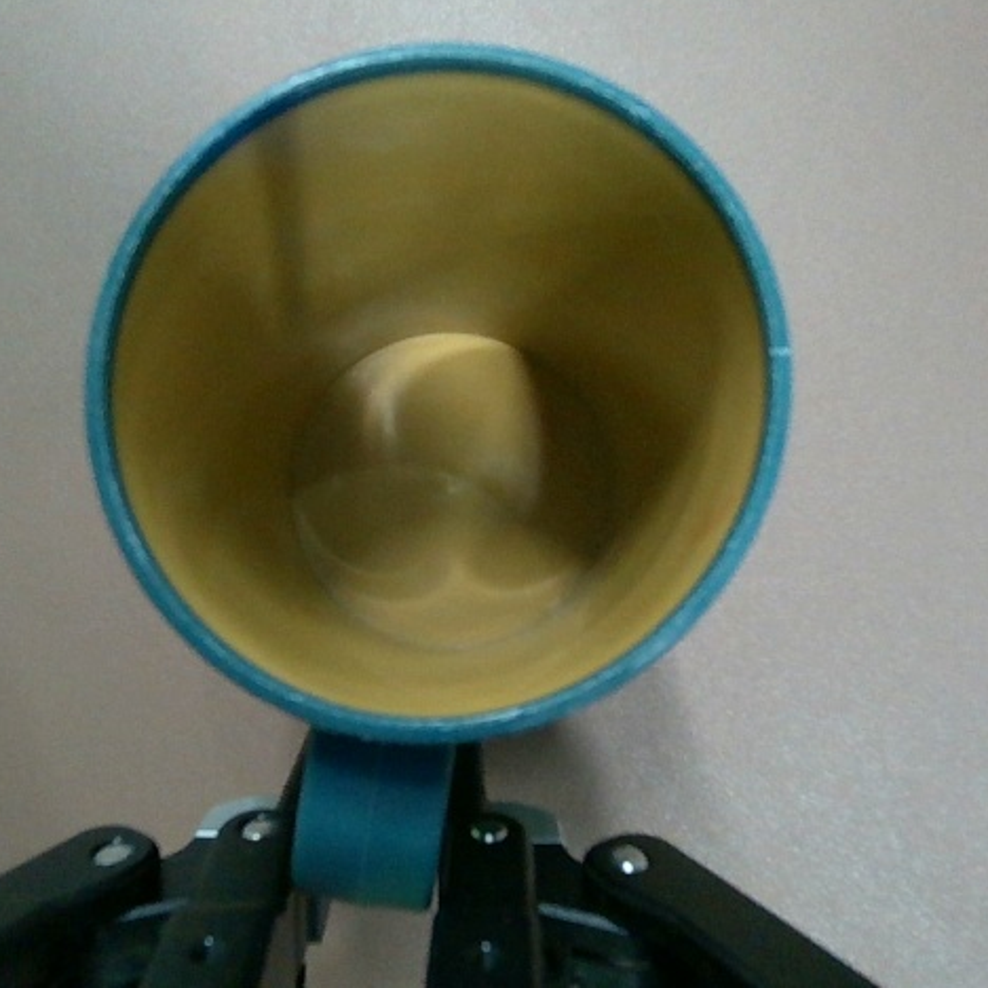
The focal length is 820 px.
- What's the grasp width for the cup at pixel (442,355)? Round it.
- I'd estimate 3 inches.
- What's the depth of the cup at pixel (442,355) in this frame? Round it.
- The cup at pixel (442,355) sits about 7 inches away.
